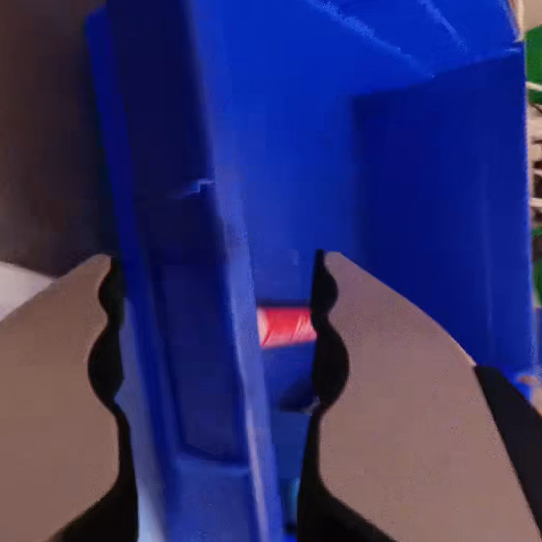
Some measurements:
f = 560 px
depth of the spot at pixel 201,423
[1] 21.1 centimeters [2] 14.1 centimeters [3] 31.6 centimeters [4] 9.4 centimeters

2

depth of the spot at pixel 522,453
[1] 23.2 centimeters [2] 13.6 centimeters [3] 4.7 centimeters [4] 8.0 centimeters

4

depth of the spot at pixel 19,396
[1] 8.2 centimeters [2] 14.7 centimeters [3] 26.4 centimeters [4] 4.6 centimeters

1

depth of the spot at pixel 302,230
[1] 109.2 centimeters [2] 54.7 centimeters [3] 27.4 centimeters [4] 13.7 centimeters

3

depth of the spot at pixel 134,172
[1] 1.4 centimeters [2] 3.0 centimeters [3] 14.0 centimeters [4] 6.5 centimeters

3

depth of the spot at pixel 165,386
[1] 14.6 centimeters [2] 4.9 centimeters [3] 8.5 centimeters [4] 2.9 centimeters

1

